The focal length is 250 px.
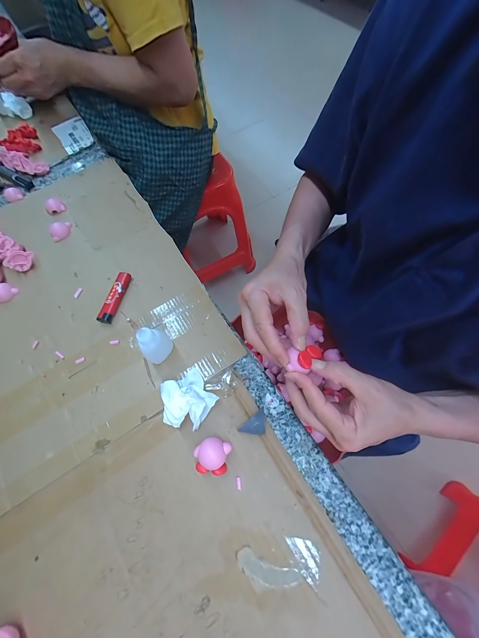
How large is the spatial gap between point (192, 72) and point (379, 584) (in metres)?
0.793

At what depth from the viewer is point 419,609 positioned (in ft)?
0.736

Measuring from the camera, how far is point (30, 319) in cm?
34.1

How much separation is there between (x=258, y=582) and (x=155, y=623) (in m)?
0.097

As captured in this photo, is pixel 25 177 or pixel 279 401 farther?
pixel 25 177

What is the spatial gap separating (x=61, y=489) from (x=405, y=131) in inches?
18.44

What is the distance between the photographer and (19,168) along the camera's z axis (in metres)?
0.450

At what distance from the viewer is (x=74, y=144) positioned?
1.601 ft

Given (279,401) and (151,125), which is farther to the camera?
(151,125)

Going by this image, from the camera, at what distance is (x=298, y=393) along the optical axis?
0.824 ft

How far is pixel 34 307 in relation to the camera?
1.144 ft

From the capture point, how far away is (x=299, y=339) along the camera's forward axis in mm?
243

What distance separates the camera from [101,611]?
8.99 inches

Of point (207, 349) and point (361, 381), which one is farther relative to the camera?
point (207, 349)

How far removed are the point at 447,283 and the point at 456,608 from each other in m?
0.504

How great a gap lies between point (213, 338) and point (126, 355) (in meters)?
0.114

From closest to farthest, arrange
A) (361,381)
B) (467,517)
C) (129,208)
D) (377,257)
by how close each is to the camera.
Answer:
(361,381) → (377,257) → (129,208) → (467,517)

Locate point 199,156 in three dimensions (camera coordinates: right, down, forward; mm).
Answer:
(-101, -412, 635)

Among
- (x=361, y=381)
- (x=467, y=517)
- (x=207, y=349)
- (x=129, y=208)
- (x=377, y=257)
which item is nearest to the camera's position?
(x=361, y=381)

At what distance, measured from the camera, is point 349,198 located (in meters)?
0.295

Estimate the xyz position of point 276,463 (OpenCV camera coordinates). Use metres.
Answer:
(0.040, 0.155, 0.269)

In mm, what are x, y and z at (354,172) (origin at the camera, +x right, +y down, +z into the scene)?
(122, -156, 266)

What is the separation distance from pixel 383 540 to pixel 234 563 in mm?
146
